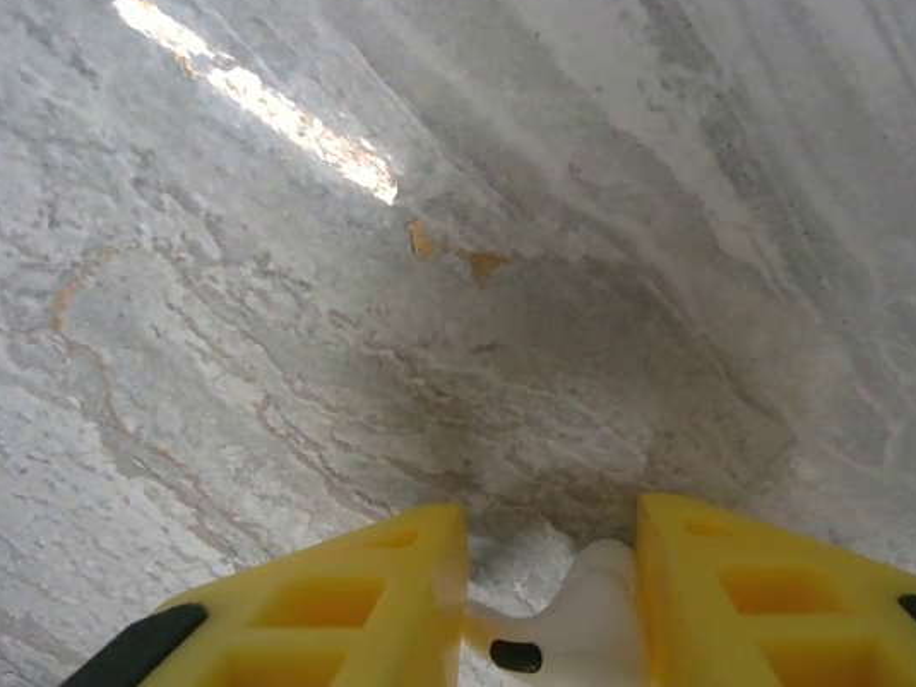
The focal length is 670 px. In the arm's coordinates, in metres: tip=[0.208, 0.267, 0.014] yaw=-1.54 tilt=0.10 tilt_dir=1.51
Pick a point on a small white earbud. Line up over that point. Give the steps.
Small white earbud: pixel (565, 627)
Where the gripper would land: (551, 529)
Gap right in the picture: about 0.003 m
Gap up in the picture: about -0.001 m
Picture right, in the arm's axes = (cos(yaw), sin(yaw)) = (cos(-1.54), sin(-1.54)) = (0.031, -1.000)
Picture up, in the arm's axes = (-sin(yaw), cos(yaw)) = (1.000, 0.031)
Move = gap right * picture right + gap up * picture up = 0.003 * (0.031, -1.000) + (-0.001) * (1.000, 0.031) = (-0.001, -0.003) m
Target = tip + move = (0.208, 0.267) + (-0.001, -0.003) = (0.207, 0.264) m
Distance to move = sqrt((-0.001)^2 + (-0.003)^2) = 0.003 m
Lined up before moving (within 0.02 m)? 0.003 < 0.02, so yes
